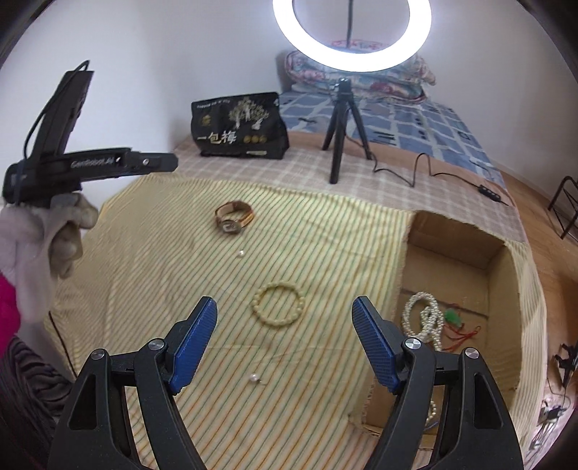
which is nearer, the spot at pixel (150, 145) or the spot at pixel (228, 201) the spot at pixel (228, 201)
Camera-to-spot at pixel (194, 61) range? 49.6 centimeters
From this vantage point, how far off is the spot at pixel (115, 116)? 36.5 centimeters
For this image, determine the depth of the spot at pixel (450, 185). 37.8 centimeters
The spot at pixel (418, 193) closer than the spot at pixel (347, 346)? no
What's the length of the vector from the spot at pixel (194, 61) to the spot at pixel (228, 201)? 56.2 centimeters
